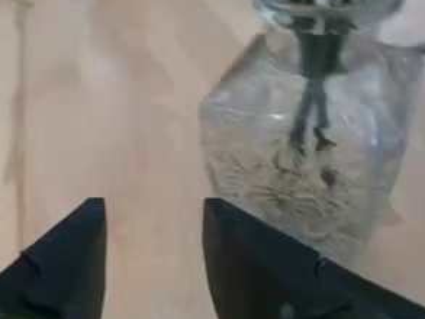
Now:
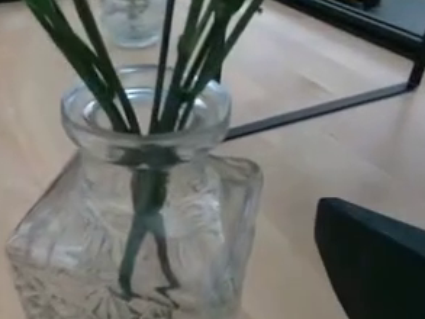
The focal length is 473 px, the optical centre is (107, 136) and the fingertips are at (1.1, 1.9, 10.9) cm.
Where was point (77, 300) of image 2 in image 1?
[257, 151]
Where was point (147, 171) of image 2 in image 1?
[325, 37]
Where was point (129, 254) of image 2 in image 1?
[305, 110]
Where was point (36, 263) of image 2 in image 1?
[224, 120]
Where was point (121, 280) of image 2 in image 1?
[296, 134]
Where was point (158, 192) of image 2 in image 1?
[333, 58]
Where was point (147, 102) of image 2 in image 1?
out of view
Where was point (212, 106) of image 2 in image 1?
out of view
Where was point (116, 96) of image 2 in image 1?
out of view
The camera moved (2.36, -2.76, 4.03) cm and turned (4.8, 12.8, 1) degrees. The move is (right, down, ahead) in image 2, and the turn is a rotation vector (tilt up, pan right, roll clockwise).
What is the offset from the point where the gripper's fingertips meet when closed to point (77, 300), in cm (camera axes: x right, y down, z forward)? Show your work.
Same point in image 1: (257, 151)
Lens distortion: small
Corrected for the turn = (257, 151) rotated by (-4.8, -12.8, -1) degrees = (148, 188)
Parallax in y = 188 - 300 = -112 px
Pixels from centre = 188 - 136 = 52 px
Depth = (focal length · move down - pixels from centre · move ahead) / parallax = (473 · (-2.76) - 52 · 4.03) / (-112) = (-1305.48 - 209.56) / (-112) = -1515.04 / (-112) = 13.5 cm
Right of the camera = (x - centre x) · depth / focal length = (77 - 107) · 13.5 / 473 = -0.9 cm
Down from the camera = (y - centre y) · depth / focal length = (300 - 136) · 13.5 / 473 = 4.7 cm
From the fingertips = (right, down, depth) - fingertips = (-0.9, 4.7, 13.5) - (1.1, 1.9, 10.9) = (-2.0, 2.8, 2.6) cm
Would closing now pinch that exact spot? no
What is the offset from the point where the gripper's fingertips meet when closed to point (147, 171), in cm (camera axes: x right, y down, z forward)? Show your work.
Same point in image 1: (325, 37)
Lens distortion: small
Corrected for the turn = (325, 37) rotated by (-4.8, -12.8, -1) degrees = (204, 81)
Parallax in y = 81 - 171 = -90 px
Pixels from centre = 81 - 136 = -55 px
Depth = (focal length · move down - pixels from centre · move ahead) / parallax = (473 · (-2.76) - (-55) · 4.03) / (-90) = (-1305.48 - (-221.65)) / (-90) = -1083.83 / (-90) = 12.0 cm
Right of the camera = (x - centre x) · depth / focal length = (147 - 107) · 12.0 / 473 = 1.0 cm
Down from the camera = (y - centre y) · depth / focal length = (171 - 136) · 12.0 / 473 = 0.9 cm
From the fingertips = (right, down, depth) - fingertips = (1.0, 0.9, 12.0) - (1.1, 1.9, 10.9) = (-0.1, -1.0, 1.1) cm
Would closing now pinch that exact spot? maybe
